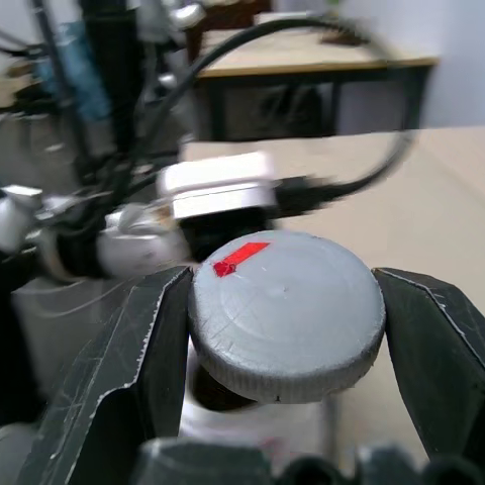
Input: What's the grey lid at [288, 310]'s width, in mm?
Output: It's about 43 mm across.
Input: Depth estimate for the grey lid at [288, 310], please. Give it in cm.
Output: It's 8.9 cm away.
